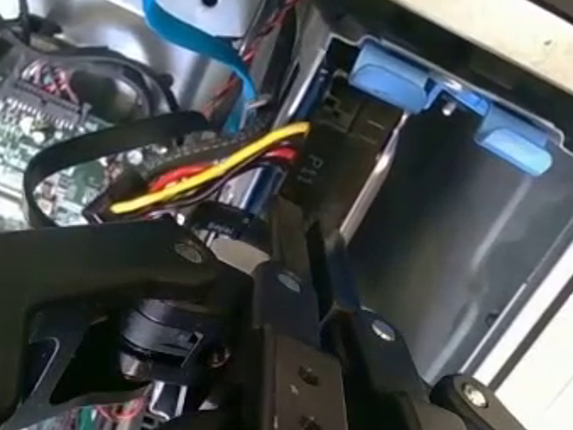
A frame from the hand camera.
(1) Give me the depth of pixel (46, 241). No need to be exact.
Solution: 0.09 meters
(2) What's the z-distance of pixel (512, 344) from the camera? No need to be exact.
Solution: 0.16 meters
(3) How much distance separates the camera from pixel (321, 183)? No need to be exact.
Solution: 0.16 meters
(4) Pixel (152, 190) is it farther from camera than pixel (470, 336)? (Y/N)
Solution: N
(5) What's the distance from my viewpoint to pixel (296, 369)? No need to be exact.
Solution: 0.09 meters
(6) What's the distance from my viewpoint to pixel (185, 417)? No need to be exact.
Solution: 0.08 meters
(7) Please give distance of pixel (185, 417) from pixel (470, 336). No need to be exact.
Solution: 0.11 meters
(8) Please estimate how far pixel (152, 190) lies from pixel (296, 369). No need to be exact.
Solution: 0.07 meters
